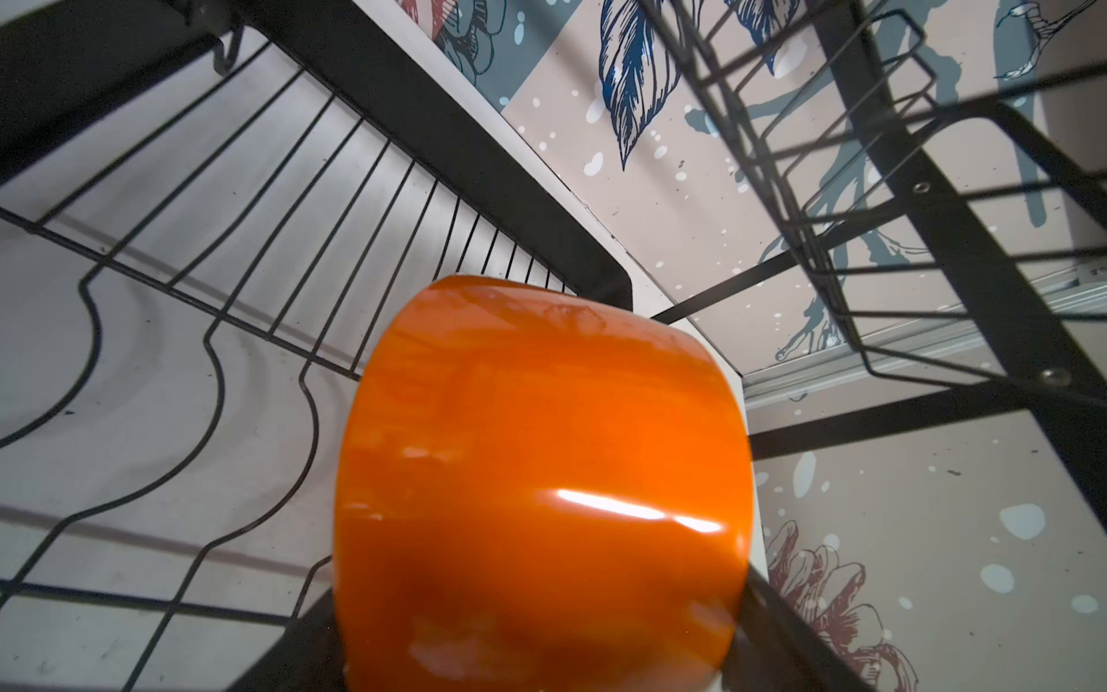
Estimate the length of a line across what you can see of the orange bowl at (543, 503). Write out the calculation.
Actual size ≈ 7.5 cm
Opposite edges: (337, 484), (753, 484)
Apparent size = 753 - 337 = 416 px
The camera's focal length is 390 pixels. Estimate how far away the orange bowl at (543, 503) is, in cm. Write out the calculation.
Depth = focal length · actual size / apparent size = 390 · 7.5 / 416 = 7.0 cm
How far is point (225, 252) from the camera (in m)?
0.17
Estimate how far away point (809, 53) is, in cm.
36.1
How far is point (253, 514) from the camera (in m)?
0.15
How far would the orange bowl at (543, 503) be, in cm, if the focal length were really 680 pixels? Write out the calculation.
Depth = focal length · actual size / apparent size = 680 · 7.5 / 416 = 12.3 cm
